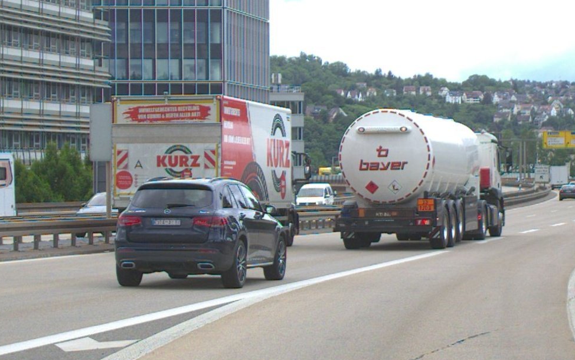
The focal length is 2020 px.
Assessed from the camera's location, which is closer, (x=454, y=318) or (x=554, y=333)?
(x=554, y=333)

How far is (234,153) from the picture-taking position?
44597mm

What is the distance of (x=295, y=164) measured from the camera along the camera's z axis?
50.3 metres

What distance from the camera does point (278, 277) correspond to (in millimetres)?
31935

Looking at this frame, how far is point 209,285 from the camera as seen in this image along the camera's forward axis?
29564 mm

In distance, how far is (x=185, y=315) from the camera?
930 inches

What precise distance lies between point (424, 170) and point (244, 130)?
490 cm

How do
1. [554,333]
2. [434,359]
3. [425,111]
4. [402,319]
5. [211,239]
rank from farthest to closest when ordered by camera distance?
[425,111] > [211,239] > [402,319] > [554,333] > [434,359]

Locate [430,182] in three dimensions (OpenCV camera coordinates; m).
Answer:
(3.35, 0.05, 47.64)

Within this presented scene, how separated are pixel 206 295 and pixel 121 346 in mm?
8169

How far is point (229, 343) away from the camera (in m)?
19.8

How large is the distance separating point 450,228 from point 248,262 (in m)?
19.4

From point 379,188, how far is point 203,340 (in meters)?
28.1

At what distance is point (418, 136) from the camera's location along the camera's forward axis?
47672mm

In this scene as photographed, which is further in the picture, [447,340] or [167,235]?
[167,235]

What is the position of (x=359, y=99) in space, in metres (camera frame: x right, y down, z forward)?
(1.72, -1.91, 48.08)

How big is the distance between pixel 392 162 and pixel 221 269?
19387 mm

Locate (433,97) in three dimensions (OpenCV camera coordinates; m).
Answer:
(3.43, -1.92, 47.73)

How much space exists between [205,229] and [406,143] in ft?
65.0

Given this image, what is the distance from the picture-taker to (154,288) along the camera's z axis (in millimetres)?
28871

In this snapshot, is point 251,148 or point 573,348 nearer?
point 573,348

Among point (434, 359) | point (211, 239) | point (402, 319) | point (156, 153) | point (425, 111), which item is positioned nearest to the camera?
point (434, 359)

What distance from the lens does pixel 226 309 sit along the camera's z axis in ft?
81.3
